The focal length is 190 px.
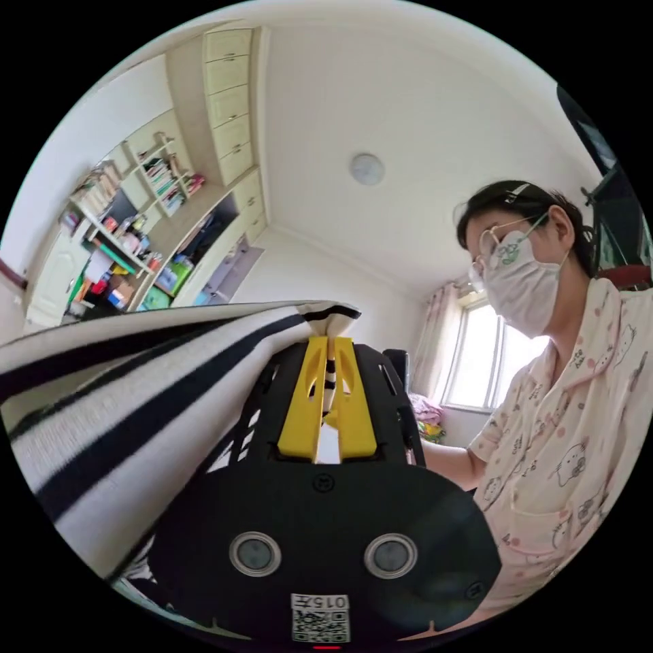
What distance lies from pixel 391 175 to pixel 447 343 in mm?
2406

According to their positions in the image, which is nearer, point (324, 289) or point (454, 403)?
point (454, 403)

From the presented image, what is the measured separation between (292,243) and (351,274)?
4.102ft

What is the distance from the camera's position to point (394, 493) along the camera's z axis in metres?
0.04

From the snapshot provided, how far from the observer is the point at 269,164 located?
6.694 feet

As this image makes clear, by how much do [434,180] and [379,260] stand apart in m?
1.65

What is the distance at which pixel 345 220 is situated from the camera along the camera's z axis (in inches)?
102.83

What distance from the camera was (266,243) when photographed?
3220mm

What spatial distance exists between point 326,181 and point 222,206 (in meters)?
1.51

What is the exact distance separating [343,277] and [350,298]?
40.8 centimetres

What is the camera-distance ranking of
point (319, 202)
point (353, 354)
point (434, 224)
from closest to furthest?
1. point (353, 354)
2. point (434, 224)
3. point (319, 202)

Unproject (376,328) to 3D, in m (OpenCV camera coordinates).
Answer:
(0.847, -0.065, 3.310)

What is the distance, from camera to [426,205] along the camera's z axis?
184.0 centimetres

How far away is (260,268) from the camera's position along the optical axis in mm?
3123

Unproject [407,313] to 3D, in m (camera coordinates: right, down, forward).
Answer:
(1.502, -0.353, 3.431)

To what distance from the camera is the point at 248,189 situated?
6.980 feet

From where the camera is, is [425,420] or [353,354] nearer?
[353,354]

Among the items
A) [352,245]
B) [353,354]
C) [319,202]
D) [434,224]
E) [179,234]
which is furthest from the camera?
[352,245]

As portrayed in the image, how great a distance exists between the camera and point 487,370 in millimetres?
1907

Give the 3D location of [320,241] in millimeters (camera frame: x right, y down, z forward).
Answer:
(-155, -1642, 3235)

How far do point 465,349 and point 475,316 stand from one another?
54.6cm

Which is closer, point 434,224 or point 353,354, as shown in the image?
point 353,354

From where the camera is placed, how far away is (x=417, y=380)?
2.77 m
